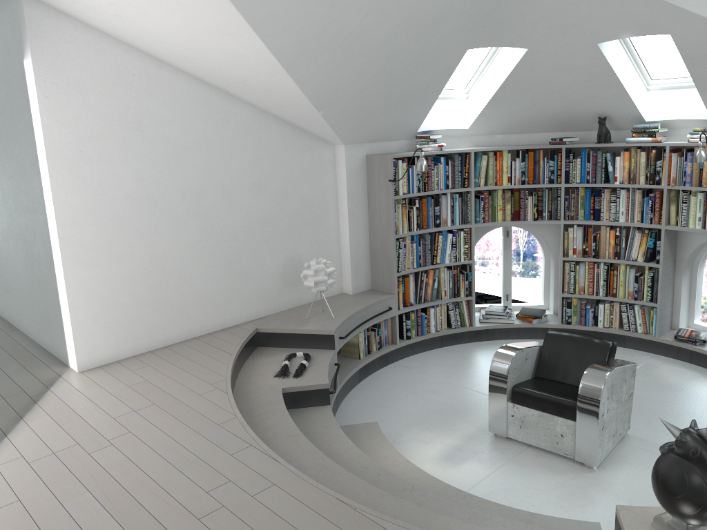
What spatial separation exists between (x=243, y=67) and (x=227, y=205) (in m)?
1.27

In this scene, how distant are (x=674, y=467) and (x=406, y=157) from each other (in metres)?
4.04

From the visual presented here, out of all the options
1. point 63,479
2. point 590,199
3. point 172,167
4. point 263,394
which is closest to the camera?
point 63,479

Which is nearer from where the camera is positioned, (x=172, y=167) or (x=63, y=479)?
(x=63, y=479)

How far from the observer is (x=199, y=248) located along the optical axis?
16.4ft

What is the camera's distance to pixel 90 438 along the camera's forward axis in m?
3.49

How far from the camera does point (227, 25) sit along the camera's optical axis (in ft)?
11.8

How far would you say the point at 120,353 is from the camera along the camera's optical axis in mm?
4659

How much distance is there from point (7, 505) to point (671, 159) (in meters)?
5.69

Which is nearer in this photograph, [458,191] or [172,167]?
[172,167]

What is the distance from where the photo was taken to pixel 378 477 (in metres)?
3.58

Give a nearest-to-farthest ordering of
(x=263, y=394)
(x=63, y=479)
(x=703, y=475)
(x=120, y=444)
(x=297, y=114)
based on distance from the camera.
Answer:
1. (x=703, y=475)
2. (x=63, y=479)
3. (x=120, y=444)
4. (x=263, y=394)
5. (x=297, y=114)

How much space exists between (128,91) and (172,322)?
1.82m

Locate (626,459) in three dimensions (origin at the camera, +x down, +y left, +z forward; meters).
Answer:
(1.48, -1.90, 4.26)

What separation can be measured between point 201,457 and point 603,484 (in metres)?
2.58

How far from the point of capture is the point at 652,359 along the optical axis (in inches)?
232

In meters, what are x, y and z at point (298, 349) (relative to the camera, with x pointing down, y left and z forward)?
(0.87, 0.46, 5.17)

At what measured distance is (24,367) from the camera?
461 cm

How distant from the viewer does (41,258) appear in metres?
4.62

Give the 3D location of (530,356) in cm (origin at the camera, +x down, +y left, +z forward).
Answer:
(85, -137, 472)

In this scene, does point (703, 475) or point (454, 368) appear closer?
point (703, 475)

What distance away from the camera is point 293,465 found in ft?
11.3

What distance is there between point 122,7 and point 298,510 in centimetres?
307
